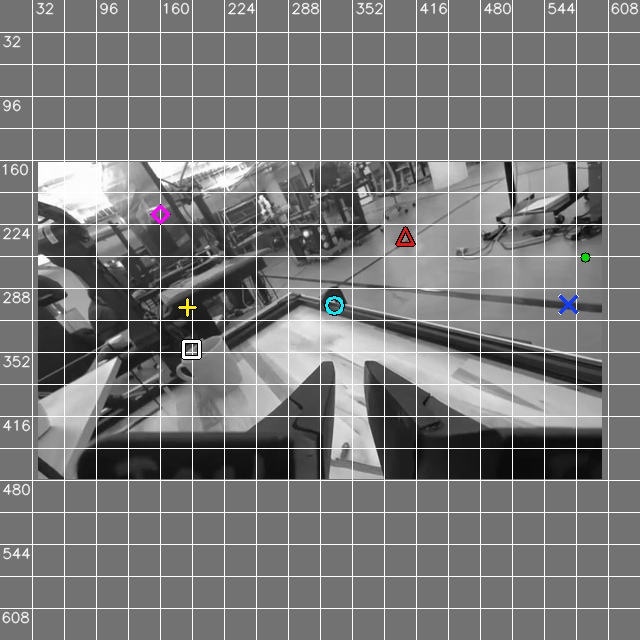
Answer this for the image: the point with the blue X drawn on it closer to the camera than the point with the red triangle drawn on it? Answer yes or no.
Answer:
Yes
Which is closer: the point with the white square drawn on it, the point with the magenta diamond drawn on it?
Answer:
The point with the white square drawn on it
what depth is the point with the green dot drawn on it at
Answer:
1872 millimetres
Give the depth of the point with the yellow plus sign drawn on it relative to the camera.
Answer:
1071 millimetres
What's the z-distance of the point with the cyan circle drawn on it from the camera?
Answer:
705 millimetres
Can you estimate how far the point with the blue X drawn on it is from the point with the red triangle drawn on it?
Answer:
2735 millimetres
